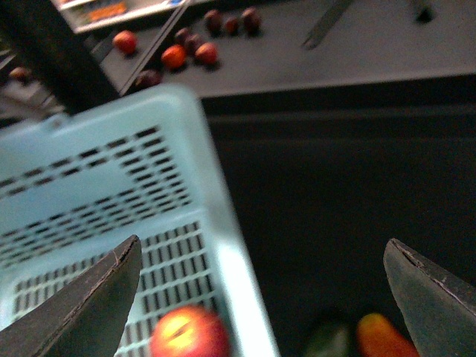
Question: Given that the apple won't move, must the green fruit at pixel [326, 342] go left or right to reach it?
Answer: left

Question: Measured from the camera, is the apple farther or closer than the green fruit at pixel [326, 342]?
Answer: closer

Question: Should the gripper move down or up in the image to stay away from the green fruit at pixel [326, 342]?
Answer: up

